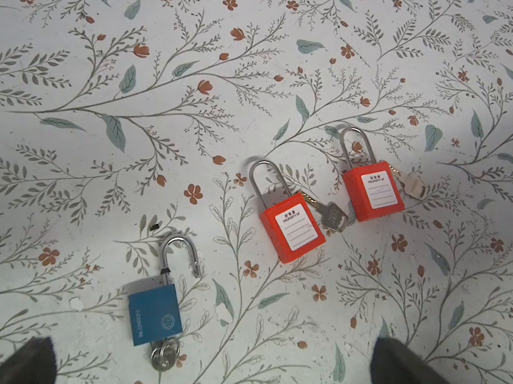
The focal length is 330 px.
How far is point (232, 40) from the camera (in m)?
0.361
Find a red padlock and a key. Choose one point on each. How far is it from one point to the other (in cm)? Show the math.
Red padlock: at (289, 222), depth ≈ 28.5 cm
Key: at (332, 215), depth ≈ 31.2 cm
Difference in the image plane ≈ 4.7 cm
Depth difference = 31.2 - 28.5 = 2.7 cm
Straight-line distance = sqrt(difference in the image plane^2 + depth difference^2) = sqrt(4.7^2 + 2.7^2) = 5.4 cm
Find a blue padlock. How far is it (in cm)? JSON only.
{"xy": [154, 316], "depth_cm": 25.3}
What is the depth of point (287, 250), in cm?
27.8
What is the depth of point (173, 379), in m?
0.254
